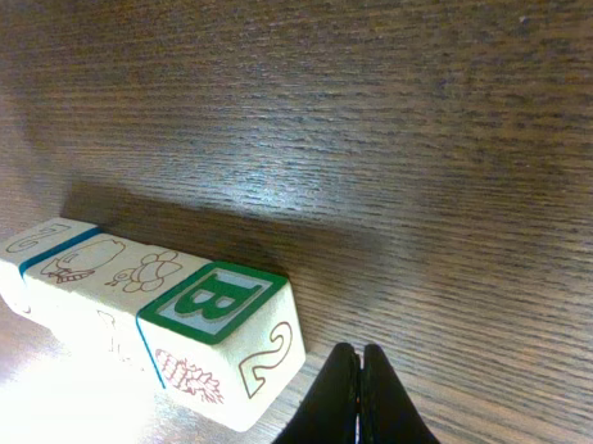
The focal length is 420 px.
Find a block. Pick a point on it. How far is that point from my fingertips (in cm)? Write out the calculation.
Where the fingertips would meet: pixel (354, 364), depth ≈ 9.5 cm
Block: pixel (221, 324), depth ≈ 10.3 cm
Forward = object depth − fingertip depth = 10.3 − 9.5 = 0.8 cm
Right of the fingertips ≈ -3.3 cm
Down from the fingertips ≈ -0.7 cm
Straight-line distance = √(forward² + right² + down²) = √(0.8² + (-3.3)² + (-0.7)²) = 3.5 cm
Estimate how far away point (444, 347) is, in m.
0.101
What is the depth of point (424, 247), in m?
0.092
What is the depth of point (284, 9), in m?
0.084
